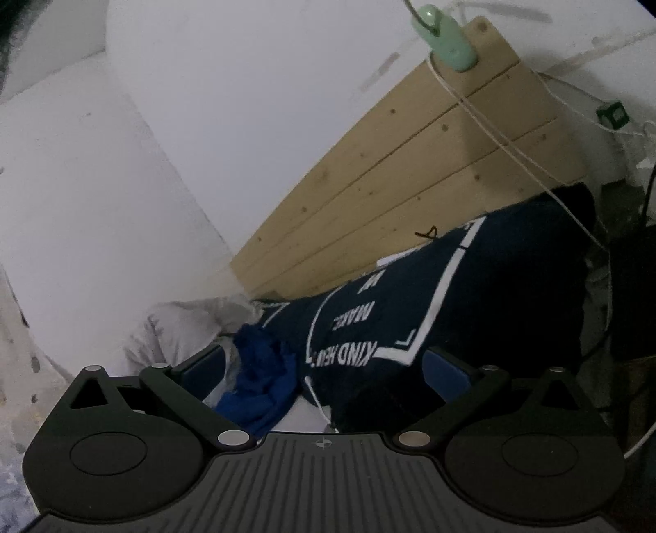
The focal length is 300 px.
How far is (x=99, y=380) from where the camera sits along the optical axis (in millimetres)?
68

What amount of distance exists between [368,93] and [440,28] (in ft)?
0.922

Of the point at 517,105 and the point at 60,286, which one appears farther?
the point at 60,286

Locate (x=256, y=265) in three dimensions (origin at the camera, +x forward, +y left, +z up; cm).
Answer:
(124.2, 27.8, 3.4)

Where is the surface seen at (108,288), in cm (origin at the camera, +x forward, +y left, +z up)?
(119.9, 102.2, -6.5)

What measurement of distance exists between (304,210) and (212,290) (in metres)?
0.816

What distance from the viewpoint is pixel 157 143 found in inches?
56.26

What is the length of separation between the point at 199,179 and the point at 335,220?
851 millimetres

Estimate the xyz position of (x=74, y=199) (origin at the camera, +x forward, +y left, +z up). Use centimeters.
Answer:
(118.4, 131.1, 39.3)

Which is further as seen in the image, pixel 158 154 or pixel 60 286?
pixel 158 154

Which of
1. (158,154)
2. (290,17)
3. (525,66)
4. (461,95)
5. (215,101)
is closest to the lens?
(525,66)

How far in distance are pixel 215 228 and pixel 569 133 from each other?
1.431 meters

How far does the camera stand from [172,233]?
1396 millimetres

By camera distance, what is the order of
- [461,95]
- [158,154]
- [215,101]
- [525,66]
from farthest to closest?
[158,154] → [215,101] → [461,95] → [525,66]

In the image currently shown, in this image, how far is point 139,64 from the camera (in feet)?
3.718

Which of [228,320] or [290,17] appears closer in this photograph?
[290,17]

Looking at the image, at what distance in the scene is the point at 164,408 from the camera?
68mm

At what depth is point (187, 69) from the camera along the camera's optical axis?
0.904m

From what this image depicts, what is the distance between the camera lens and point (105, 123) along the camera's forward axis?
4.347ft

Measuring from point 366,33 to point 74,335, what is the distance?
1.591 metres

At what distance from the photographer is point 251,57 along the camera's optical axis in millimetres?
689

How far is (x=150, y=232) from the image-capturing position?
4.423ft

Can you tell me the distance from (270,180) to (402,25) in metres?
0.635
